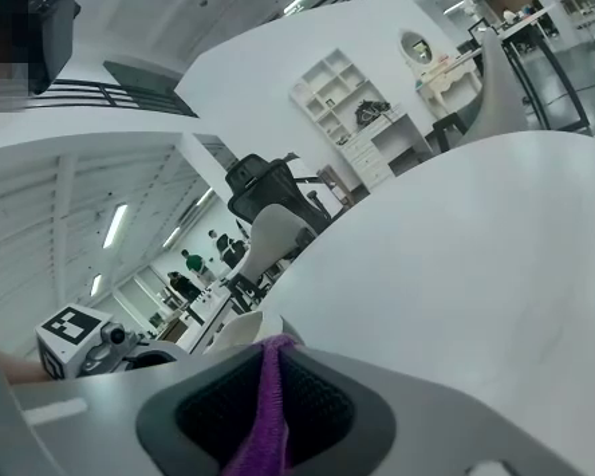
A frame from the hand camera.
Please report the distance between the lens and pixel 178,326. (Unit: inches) roughly 106.0 in
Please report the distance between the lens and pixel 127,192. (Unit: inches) roughly 100.1 in
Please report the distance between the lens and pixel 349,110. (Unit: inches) roughly 100.0 in
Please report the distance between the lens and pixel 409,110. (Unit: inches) roughly 97.3 in
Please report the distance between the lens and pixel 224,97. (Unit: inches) roughly 107.8 in
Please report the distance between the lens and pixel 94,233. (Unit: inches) roughly 95.2 in
